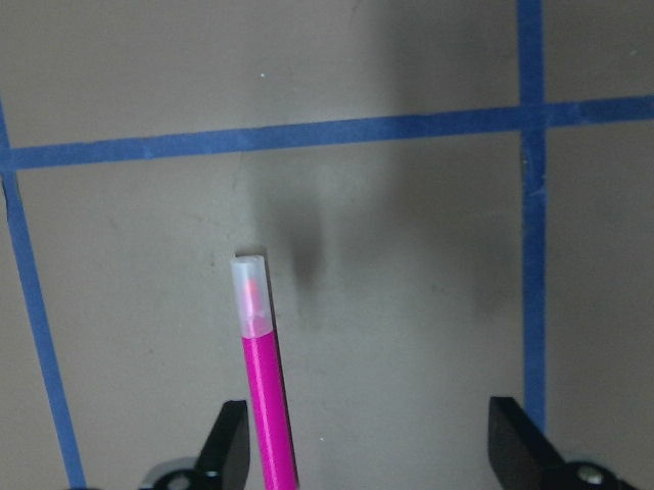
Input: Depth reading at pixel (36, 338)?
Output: 21.9 cm
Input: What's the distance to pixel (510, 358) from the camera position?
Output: 20.3 cm
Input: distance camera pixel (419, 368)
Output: 20.7 cm
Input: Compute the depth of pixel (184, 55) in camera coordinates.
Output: 18.5 cm
